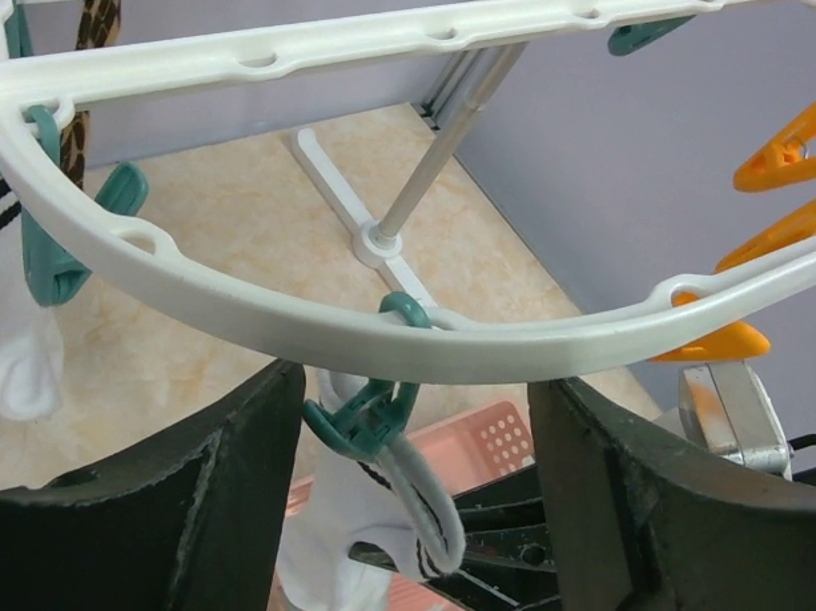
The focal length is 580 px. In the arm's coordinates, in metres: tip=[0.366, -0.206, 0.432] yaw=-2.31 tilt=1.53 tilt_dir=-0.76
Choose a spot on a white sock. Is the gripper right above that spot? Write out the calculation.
White sock: pixel (354, 511)
Spot straight below the gripper: (180, 607)
Error right in the image ≈ 0.030 m
Error up in the image ≈ -0.001 m
Image right, in the arm's axes = (cos(yaw), sin(yaw)) = (cos(-2.31), sin(-2.31)) = (-0.674, -0.739)
Image up, in the arm's axes = (-sin(yaw), cos(yaw)) = (0.739, -0.674)
Move = error right × image right + error up × image up = 0.030 × (-0.674, -0.739) + (-0.001) × (0.739, -0.674) = (-0.021, -0.021) m
Target = tip + move = (0.366, -0.206) + (-0.021, -0.021) = (0.345, -0.227) m
Length of the move = √((-0.021)² + (-0.021)²) = 0.030 m
Lined up (within 0.02 m)? 0.030 ≥ 0.02, so no
